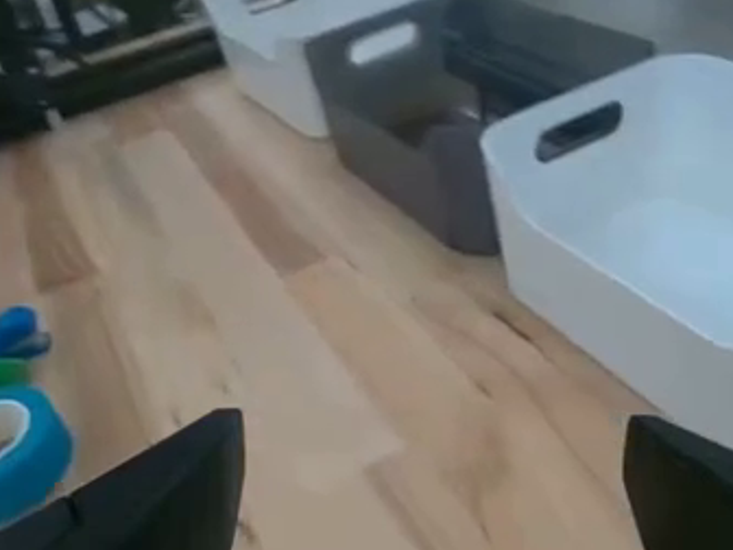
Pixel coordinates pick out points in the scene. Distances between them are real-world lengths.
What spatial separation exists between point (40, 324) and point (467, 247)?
251mm

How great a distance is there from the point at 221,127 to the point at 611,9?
293.4 centimetres

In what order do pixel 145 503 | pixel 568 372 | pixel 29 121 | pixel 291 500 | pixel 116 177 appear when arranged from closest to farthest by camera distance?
pixel 145 503 → pixel 291 500 → pixel 568 372 → pixel 116 177 → pixel 29 121

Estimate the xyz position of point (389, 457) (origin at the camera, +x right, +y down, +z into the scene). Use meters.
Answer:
(0.010, 0.076, 0.293)

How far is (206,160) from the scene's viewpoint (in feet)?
1.819

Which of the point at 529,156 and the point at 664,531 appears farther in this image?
the point at 529,156

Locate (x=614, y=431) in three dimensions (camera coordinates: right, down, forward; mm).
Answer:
(101, 64, 286)

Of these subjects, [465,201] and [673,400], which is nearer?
[673,400]

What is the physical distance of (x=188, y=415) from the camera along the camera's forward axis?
0.333 meters

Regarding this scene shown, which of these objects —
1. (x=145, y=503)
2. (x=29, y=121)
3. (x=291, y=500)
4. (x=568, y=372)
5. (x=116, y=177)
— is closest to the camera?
(x=145, y=503)

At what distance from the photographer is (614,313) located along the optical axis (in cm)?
28.4

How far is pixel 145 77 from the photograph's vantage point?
69.8 centimetres

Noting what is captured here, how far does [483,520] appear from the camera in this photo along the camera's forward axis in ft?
0.859

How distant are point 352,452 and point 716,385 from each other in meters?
0.144

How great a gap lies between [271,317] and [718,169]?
0.248 m

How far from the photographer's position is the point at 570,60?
0.450 metres

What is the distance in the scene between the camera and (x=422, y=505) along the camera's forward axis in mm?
272

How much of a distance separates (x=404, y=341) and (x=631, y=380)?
0.108 m

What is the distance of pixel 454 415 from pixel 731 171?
0.644 ft

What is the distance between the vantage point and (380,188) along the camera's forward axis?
0.458 meters

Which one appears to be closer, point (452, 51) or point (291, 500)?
point (291, 500)

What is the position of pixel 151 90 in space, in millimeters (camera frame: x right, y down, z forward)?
(-206, -176, 696)

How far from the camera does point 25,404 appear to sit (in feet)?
1.051
